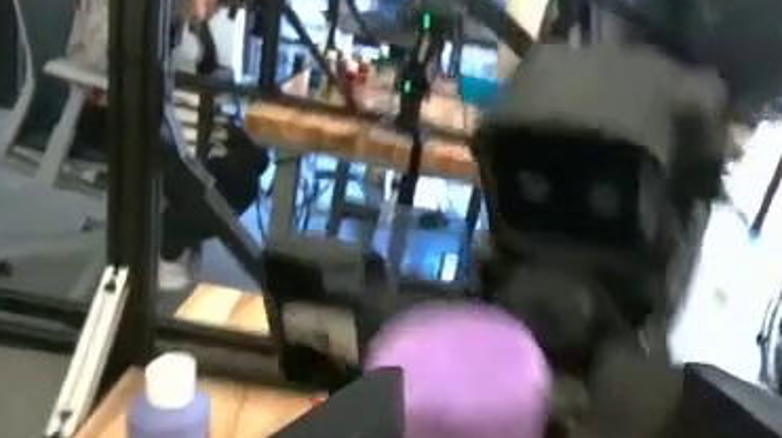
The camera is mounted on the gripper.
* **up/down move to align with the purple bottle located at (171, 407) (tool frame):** 16.5 cm down
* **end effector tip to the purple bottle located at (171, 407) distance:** 38.1 cm
